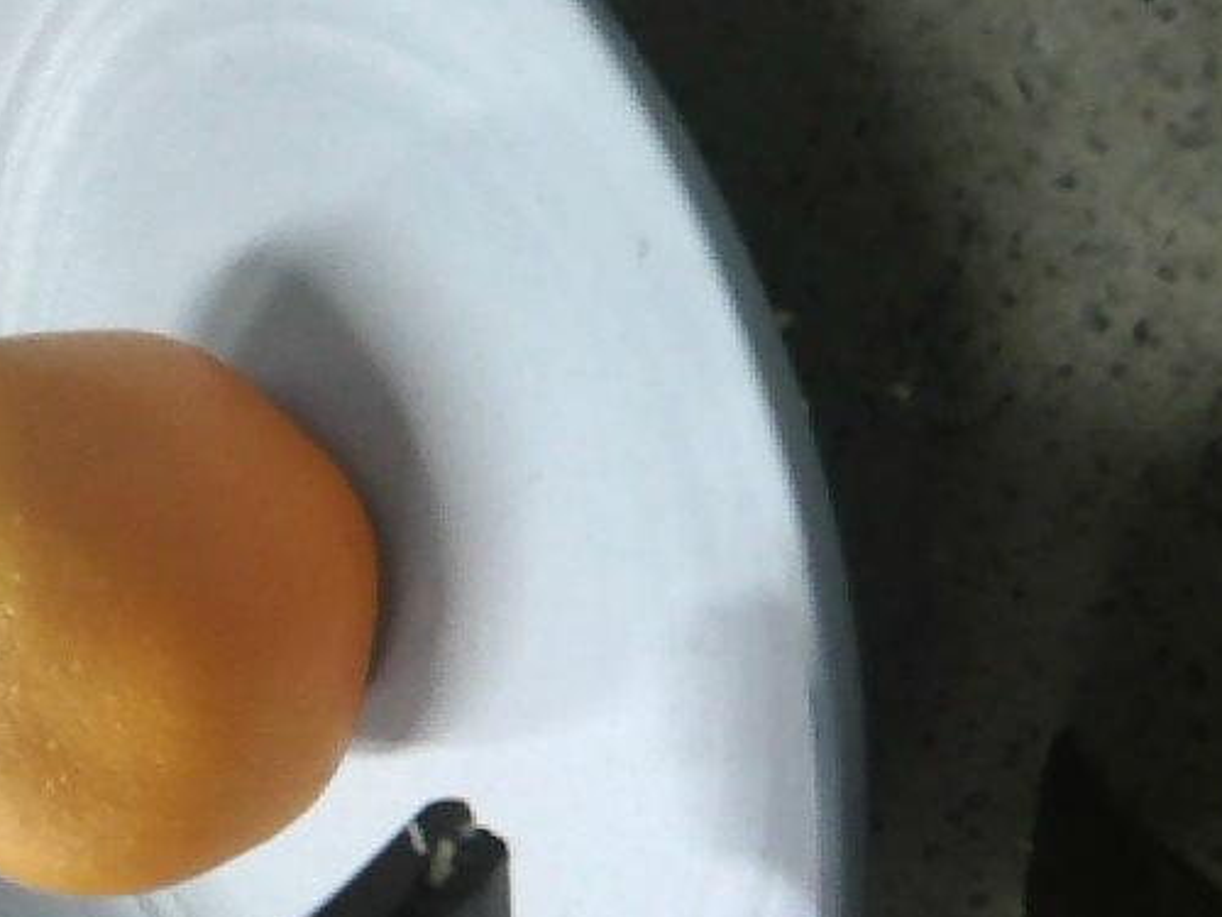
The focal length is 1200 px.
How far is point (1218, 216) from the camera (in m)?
0.11
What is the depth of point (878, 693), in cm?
13.9
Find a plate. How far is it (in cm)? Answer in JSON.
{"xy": [436, 213], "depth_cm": 15.7}
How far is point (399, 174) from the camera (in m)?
0.16
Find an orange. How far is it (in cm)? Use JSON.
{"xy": [169, 563], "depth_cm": 14.3}
